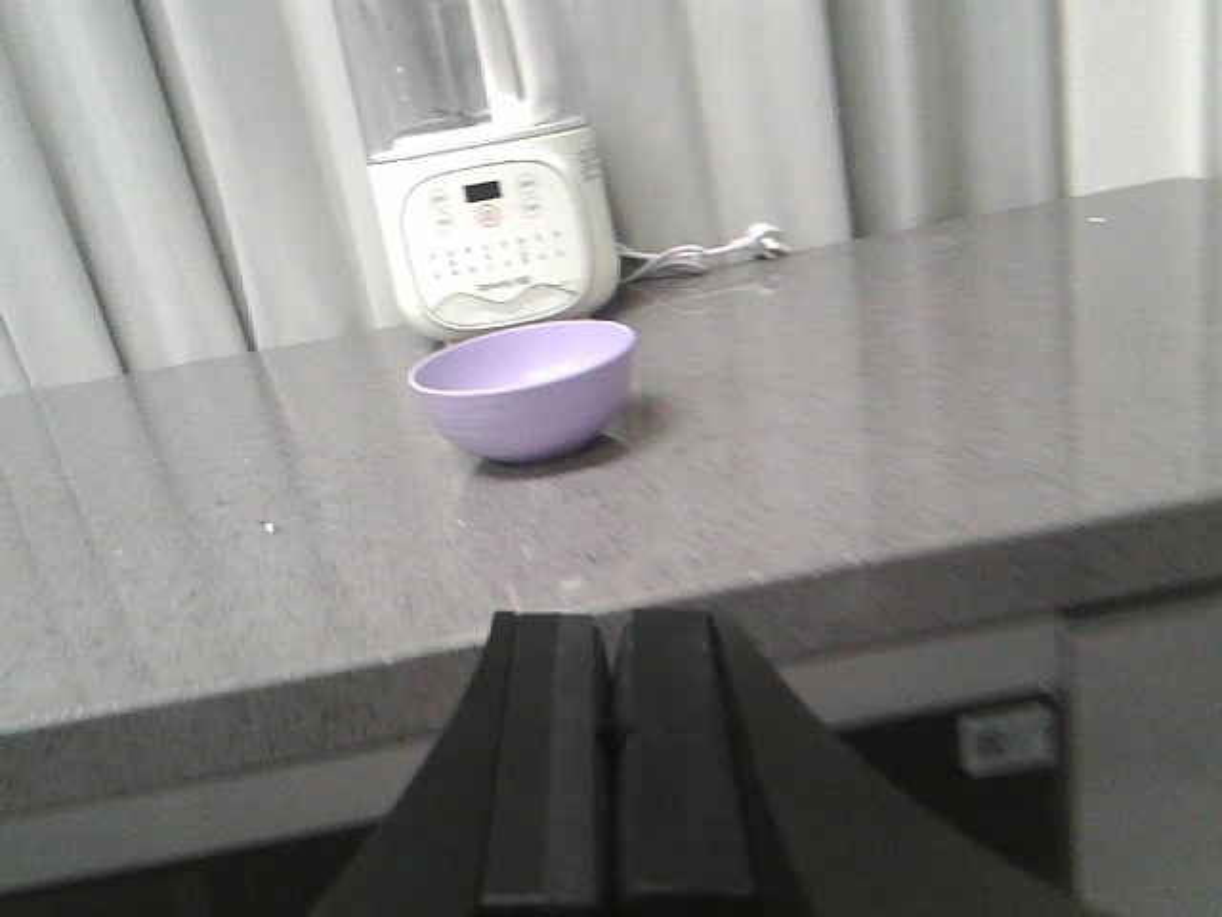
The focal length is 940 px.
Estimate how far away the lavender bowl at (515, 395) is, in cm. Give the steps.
True span ≈ 11.4 cm
Endpoints: (426, 412), (629, 374)
Span in pixels = √((629 − 426)² + (412 − 374)²) = 207 px
Depth = focal length × true span ÷ span in pixels = 940 × 11.4 ÷ 207 = 51.8 cm
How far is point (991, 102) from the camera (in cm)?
98.6
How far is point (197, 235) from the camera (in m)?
0.960
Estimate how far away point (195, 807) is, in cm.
41.0
